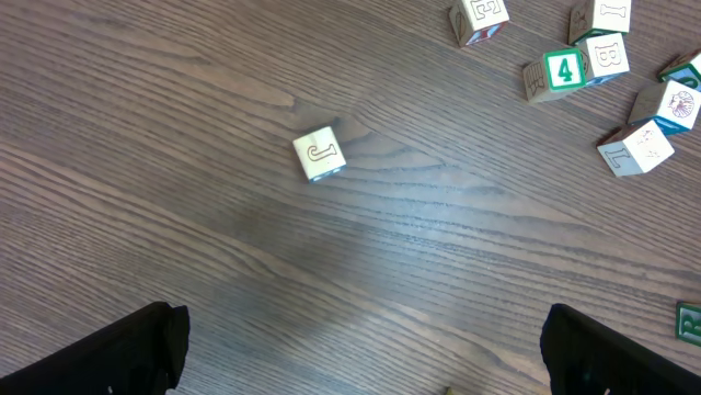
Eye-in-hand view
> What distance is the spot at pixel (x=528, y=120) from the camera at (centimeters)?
29.7 cm
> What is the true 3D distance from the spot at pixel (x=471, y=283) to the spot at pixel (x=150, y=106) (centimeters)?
29.3 cm
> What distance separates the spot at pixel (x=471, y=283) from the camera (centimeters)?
28.8 cm
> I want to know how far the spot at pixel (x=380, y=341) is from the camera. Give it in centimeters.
28.2 cm
